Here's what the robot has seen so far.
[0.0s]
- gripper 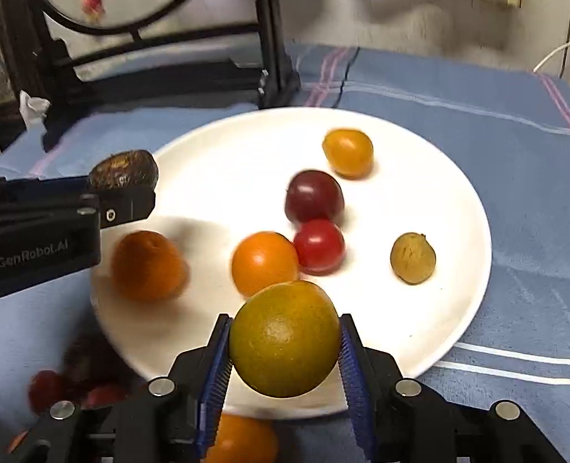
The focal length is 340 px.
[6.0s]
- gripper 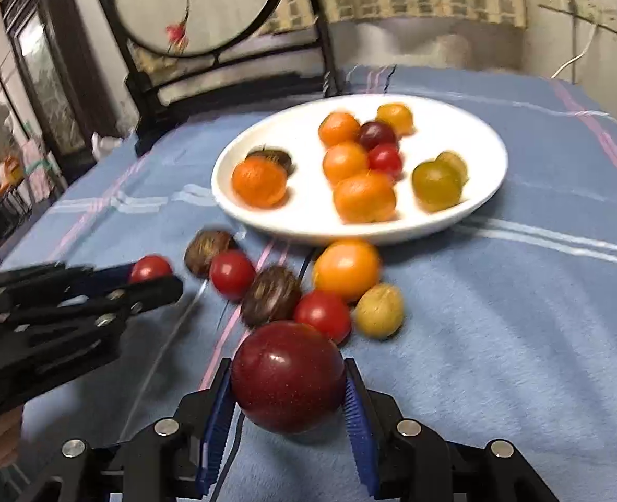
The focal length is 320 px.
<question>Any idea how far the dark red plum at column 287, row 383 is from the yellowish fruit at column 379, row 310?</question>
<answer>7.5 centimetres.</answer>
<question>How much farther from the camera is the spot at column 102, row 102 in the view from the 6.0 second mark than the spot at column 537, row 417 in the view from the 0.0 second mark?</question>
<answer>115.2 centimetres.</answer>
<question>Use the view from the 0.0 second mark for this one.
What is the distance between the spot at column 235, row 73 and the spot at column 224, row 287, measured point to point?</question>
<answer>25.5 centimetres.</answer>
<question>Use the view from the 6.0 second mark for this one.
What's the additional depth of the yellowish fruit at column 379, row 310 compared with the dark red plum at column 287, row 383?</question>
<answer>6.2 centimetres.</answer>
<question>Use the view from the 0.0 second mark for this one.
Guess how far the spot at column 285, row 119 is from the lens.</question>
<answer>29.5 centimetres.</answer>
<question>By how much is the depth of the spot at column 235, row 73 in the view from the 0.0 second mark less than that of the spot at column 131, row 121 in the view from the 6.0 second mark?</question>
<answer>107.2 centimetres.</answer>
